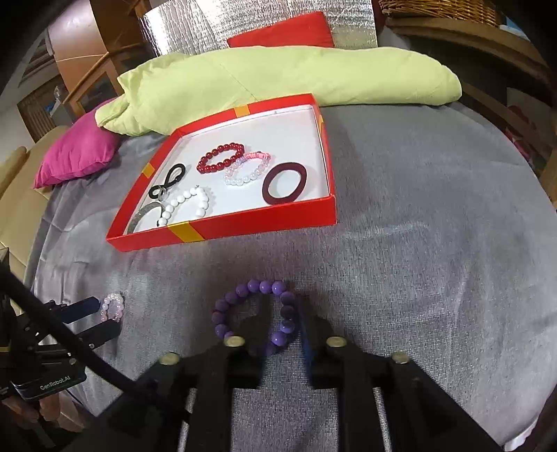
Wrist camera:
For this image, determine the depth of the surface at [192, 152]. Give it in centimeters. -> 31 cm
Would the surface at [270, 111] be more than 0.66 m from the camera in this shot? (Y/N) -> N
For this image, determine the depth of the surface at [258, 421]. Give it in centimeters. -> 10 cm
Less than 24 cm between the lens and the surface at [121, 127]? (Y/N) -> N
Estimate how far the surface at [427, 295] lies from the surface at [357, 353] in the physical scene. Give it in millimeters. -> 85 mm
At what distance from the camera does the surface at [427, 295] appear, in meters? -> 0.12 m
